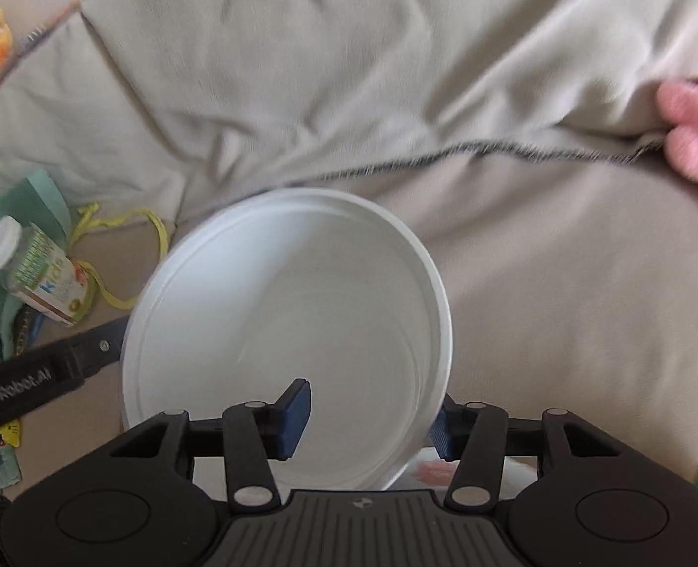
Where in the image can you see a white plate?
[284, 323]

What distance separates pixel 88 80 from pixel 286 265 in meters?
0.390

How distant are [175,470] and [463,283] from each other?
23.9cm

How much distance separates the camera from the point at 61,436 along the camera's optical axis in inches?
12.21

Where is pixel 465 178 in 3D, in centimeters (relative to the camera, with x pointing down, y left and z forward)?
(-9.6, -10.4, 31.3)

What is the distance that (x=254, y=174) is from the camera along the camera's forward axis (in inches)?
14.91

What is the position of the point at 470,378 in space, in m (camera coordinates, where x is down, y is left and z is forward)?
(0.064, -0.081, 0.233)

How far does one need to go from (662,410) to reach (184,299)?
0.304 metres

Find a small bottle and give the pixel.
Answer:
[34, 274]

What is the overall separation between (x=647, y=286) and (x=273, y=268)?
27.6cm

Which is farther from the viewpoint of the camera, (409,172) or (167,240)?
(167,240)

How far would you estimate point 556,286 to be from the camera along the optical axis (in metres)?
0.244

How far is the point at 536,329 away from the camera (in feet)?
0.772

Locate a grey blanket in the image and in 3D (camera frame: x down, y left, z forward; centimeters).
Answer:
(357, 66), at (-19.8, -0.6, 29.4)

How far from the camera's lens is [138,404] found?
0.419ft

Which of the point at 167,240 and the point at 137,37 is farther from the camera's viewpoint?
the point at 167,240

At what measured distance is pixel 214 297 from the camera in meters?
0.147

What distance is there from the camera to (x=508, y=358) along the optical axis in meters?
0.232

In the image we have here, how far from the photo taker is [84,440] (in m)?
0.304

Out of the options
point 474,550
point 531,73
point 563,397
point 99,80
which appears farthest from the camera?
point 99,80
